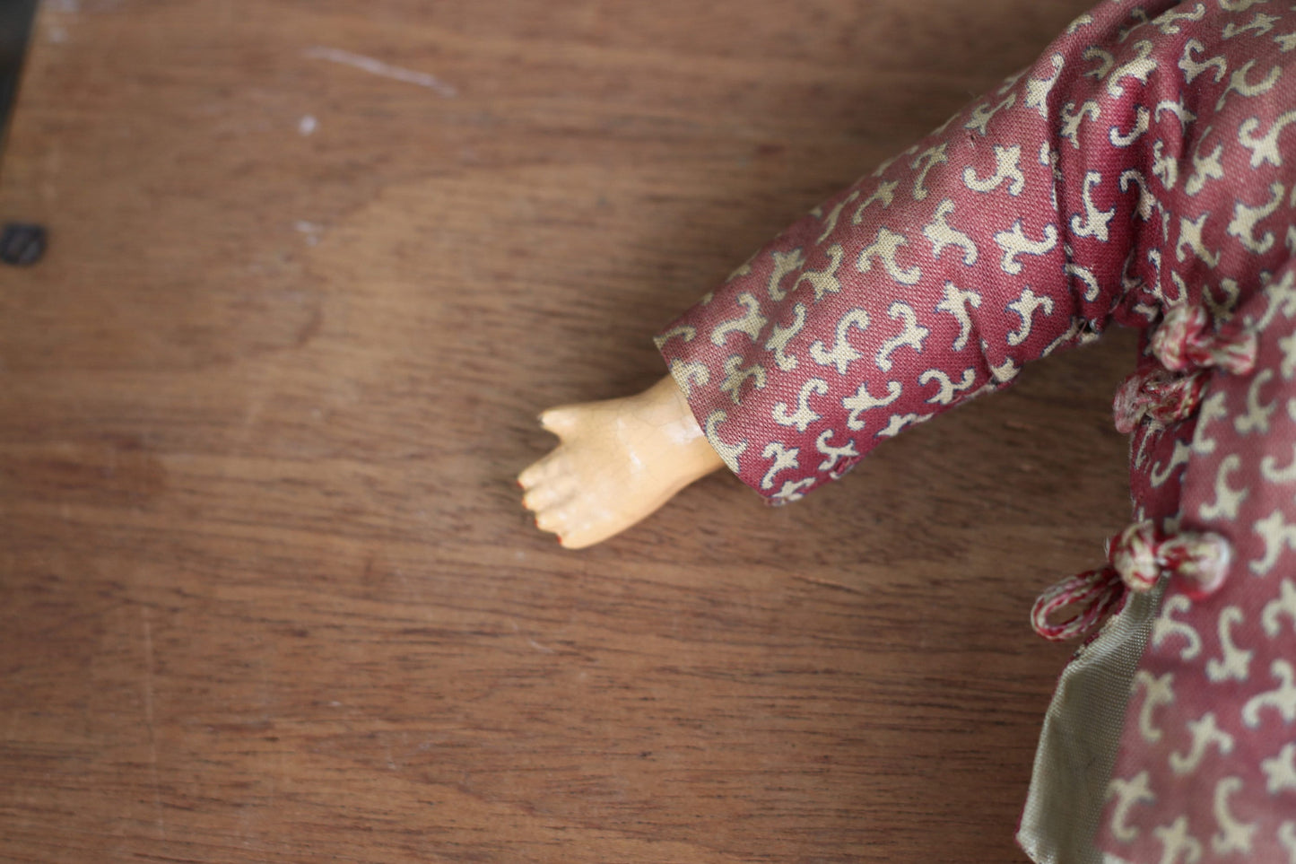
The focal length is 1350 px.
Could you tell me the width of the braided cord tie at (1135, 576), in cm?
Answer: 0.9
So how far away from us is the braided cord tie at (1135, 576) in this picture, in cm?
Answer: 19.8
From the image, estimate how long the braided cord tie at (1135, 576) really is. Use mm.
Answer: 31
